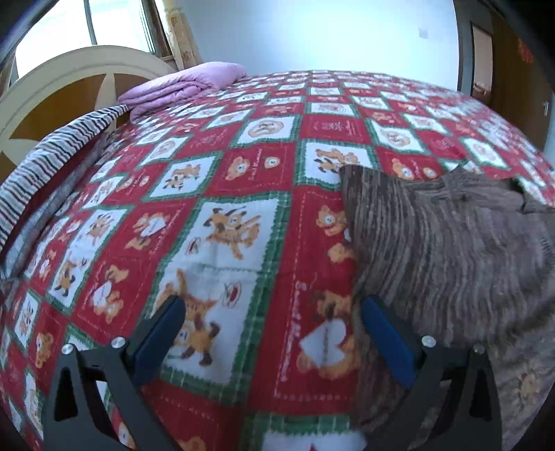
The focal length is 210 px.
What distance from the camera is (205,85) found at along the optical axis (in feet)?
2.075

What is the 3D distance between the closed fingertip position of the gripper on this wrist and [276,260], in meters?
0.022

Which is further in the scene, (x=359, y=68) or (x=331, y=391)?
(x=359, y=68)

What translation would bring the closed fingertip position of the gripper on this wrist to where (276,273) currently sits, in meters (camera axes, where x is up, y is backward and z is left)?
(0.011, -0.004, -0.004)

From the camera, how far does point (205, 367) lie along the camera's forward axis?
0.099m

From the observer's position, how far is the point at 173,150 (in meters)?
0.314

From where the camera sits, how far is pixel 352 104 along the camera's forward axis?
34.8 centimetres

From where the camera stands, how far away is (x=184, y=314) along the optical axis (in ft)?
0.342

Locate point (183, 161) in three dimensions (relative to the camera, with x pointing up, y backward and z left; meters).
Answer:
(0.109, -0.276, 0.128)

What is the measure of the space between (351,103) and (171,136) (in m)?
0.378

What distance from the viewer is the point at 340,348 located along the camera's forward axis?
3.82 inches

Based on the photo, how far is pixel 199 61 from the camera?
3.594ft

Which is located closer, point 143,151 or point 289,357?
point 289,357

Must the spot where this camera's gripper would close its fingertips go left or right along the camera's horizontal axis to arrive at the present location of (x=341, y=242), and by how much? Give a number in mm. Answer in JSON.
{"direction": "right", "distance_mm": 49}

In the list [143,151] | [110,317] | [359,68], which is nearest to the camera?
[110,317]

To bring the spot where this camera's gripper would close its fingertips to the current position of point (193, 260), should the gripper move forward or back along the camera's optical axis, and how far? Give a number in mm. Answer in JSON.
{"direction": "forward", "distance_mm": 21}

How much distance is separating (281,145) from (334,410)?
0.262 m

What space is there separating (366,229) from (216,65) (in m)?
1.026

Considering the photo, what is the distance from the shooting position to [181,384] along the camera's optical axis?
0.302 feet

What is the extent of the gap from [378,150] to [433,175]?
0.075m

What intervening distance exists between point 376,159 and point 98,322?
0.322 m

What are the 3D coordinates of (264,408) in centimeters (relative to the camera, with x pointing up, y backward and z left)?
(-8.8, -8.1, 0.4)

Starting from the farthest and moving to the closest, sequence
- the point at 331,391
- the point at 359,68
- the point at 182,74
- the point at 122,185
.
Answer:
the point at 359,68, the point at 182,74, the point at 122,185, the point at 331,391

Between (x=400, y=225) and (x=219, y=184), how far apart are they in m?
0.177

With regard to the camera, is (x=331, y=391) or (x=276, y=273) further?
(x=276, y=273)

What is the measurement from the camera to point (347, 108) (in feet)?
1.079

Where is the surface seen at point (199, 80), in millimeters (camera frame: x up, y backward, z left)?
(590, -613, 273)
